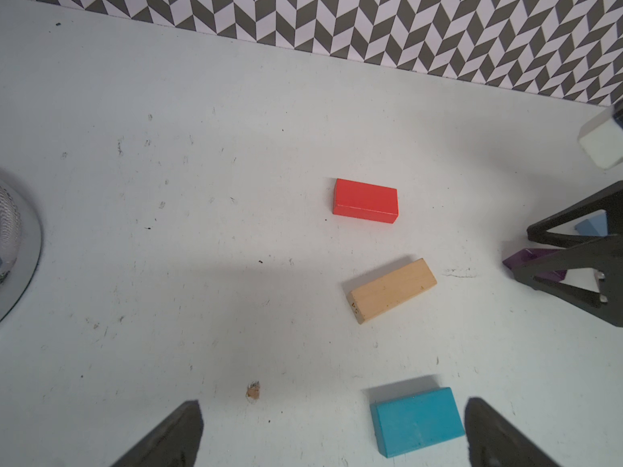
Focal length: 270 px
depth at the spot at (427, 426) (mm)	179
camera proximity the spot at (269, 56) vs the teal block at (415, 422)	teal block at (415, 422)
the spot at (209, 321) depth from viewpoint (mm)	191
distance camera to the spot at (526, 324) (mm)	239
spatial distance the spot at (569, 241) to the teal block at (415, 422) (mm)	219
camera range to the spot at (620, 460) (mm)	202
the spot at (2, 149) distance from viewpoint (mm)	225
